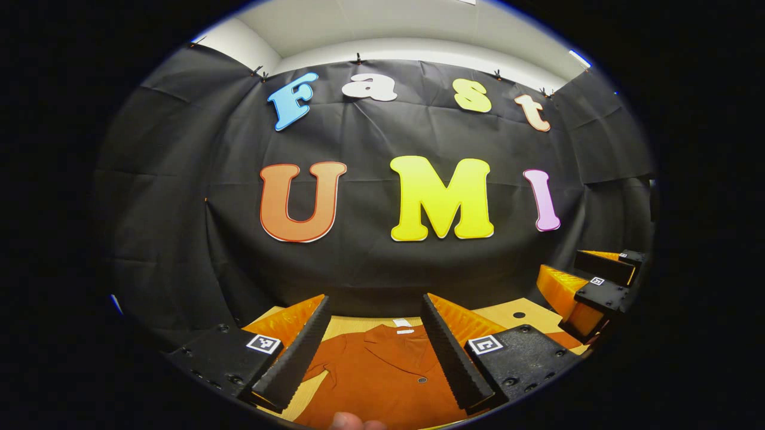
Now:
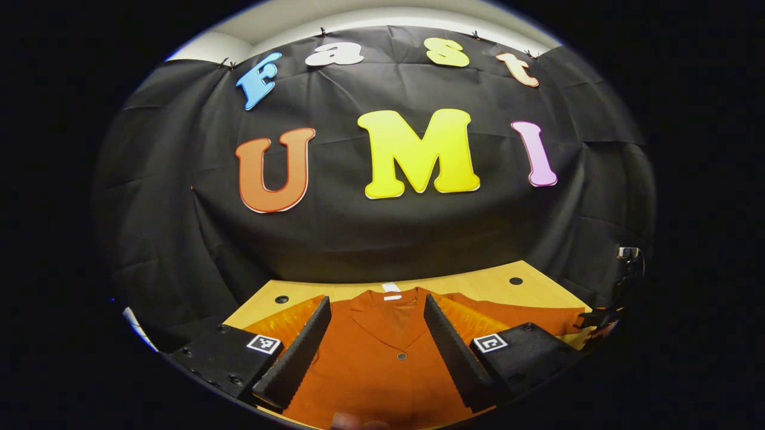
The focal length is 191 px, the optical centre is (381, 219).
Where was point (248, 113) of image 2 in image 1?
[278, 134]
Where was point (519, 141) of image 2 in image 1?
[529, 190]
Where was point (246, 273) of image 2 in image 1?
[250, 295]
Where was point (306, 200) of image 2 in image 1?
[331, 235]
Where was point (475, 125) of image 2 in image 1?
[493, 175]
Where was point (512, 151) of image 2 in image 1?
[522, 199]
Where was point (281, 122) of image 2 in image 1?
[312, 151]
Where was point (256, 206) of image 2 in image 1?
[276, 233]
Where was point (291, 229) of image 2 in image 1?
[310, 260]
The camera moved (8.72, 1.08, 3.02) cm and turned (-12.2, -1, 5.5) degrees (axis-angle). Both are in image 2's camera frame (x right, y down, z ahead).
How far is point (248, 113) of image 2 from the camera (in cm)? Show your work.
Match in image 1: (278, 134)
Lens distortion: too large to triangulate
Depth ≈ 53.2 cm
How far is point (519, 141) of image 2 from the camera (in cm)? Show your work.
Match in image 1: (529, 190)
Lens distortion: too large to triangulate
Depth ≈ 52.0 cm
